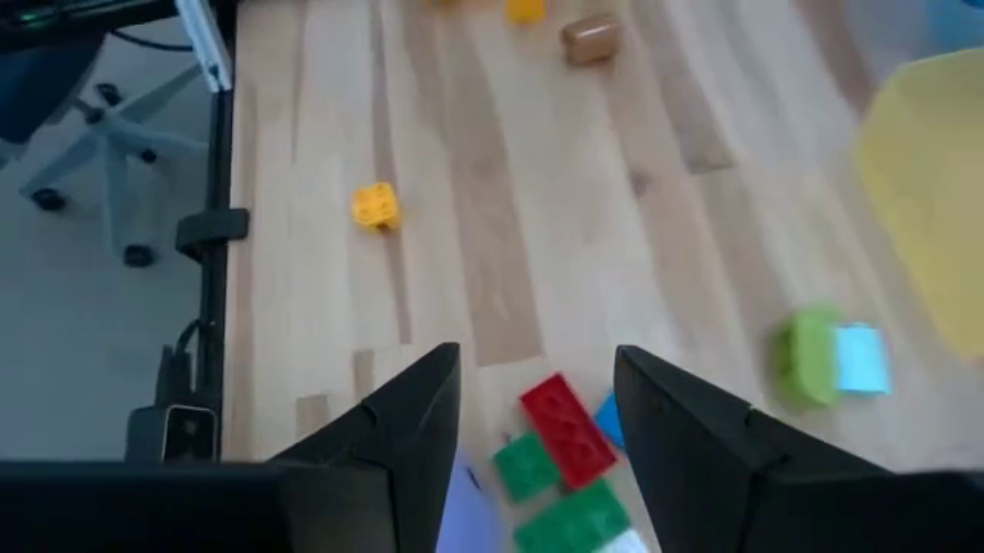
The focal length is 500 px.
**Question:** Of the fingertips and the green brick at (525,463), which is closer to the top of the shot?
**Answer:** the fingertips

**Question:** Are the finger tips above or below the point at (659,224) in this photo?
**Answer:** below

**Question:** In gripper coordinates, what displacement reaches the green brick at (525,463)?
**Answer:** 0.9 cm to the right, 15.5 cm down, 14.7 cm forward

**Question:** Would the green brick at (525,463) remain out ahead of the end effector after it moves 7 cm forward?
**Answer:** yes

